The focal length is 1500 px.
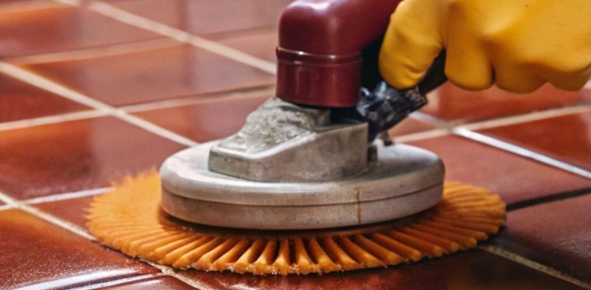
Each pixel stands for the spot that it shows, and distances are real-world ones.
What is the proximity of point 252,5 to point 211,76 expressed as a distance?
548mm

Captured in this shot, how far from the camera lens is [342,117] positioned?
1.55 m

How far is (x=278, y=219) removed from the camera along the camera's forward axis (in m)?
1.52

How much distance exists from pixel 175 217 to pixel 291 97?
0.66 ft

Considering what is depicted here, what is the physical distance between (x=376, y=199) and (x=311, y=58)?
17 centimetres

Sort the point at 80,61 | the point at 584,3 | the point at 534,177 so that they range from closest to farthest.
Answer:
the point at 584,3
the point at 534,177
the point at 80,61

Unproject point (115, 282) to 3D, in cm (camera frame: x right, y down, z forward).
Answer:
(-18, 14, 149)

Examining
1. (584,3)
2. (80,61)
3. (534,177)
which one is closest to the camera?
(584,3)

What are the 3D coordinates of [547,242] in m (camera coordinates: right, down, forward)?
(0.27, 0.10, 1.59)

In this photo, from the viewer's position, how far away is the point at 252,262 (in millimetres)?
1502

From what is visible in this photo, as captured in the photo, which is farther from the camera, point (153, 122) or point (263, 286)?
point (153, 122)

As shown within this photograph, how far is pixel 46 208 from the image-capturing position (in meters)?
1.73

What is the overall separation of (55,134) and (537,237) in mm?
730

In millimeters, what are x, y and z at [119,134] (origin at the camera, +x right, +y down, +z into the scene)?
(-238, -14, 2037)

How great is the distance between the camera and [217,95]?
7.41 feet

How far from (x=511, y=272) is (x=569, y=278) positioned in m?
0.06

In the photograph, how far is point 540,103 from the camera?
218 centimetres

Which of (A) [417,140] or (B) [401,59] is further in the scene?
(A) [417,140]

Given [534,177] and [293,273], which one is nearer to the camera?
[293,273]

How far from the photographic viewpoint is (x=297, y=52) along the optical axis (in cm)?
149

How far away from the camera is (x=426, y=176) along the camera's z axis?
1580mm

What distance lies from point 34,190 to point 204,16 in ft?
3.42

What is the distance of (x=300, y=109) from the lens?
152 centimetres
